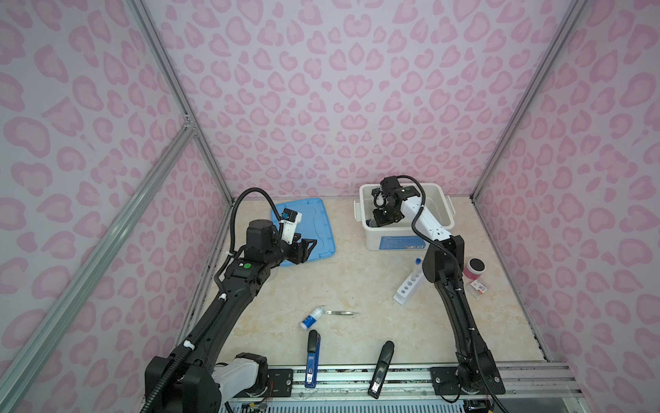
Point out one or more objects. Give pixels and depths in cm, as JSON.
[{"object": "white test tube rack", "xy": [403, 293], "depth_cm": 87.7}, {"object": "aluminium diagonal frame bar", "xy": [187, 131], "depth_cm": 89.5}, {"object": "blue black stapler", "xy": [314, 336], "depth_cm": 78.5}, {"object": "aluminium base rail", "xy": [519, 378], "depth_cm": 75.6}]
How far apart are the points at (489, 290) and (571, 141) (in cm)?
53.1
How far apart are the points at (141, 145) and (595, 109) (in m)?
1.260
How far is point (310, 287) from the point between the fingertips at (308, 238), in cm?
23.5
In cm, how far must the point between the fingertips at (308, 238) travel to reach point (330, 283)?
24.4
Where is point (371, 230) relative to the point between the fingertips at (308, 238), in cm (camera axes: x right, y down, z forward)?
21.3, -2.1, 12.0
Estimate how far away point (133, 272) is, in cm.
72.1
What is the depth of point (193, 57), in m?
0.809
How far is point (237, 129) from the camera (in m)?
0.994
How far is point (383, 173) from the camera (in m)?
1.166
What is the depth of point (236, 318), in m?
0.508
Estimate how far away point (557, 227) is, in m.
0.814
